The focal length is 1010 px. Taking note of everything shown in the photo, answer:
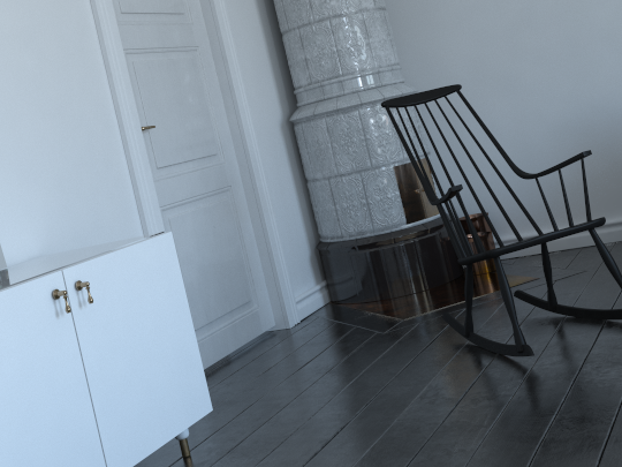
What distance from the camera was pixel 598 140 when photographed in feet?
18.1

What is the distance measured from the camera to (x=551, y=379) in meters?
3.39

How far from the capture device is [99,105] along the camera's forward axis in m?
4.08

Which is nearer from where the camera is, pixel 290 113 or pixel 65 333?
pixel 65 333

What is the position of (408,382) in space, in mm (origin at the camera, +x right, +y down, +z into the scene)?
(342, 522, 3739)

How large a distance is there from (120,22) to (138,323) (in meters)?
1.77

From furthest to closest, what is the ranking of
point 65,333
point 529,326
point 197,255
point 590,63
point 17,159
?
1. point 590,63
2. point 197,255
3. point 529,326
4. point 17,159
5. point 65,333

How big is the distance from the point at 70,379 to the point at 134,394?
29 centimetres

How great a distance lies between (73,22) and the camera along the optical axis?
158 inches

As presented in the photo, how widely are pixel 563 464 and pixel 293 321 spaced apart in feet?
8.83

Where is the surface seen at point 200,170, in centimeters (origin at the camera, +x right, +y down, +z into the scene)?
(-53, -30, 484)

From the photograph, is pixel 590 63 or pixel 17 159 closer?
pixel 17 159

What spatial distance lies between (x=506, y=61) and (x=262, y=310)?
76.0 inches

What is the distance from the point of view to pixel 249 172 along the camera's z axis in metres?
5.16

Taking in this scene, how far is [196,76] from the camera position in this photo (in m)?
4.94

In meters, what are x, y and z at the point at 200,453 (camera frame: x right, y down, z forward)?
(-0.37, 0.72, 3.44)

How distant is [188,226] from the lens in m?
4.66

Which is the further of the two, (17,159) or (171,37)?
(171,37)

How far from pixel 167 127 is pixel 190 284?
72 centimetres

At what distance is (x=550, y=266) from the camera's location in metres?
4.15

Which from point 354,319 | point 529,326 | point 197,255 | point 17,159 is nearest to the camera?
point 17,159

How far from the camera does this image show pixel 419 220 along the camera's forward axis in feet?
17.8

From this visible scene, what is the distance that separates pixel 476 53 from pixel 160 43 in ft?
6.26
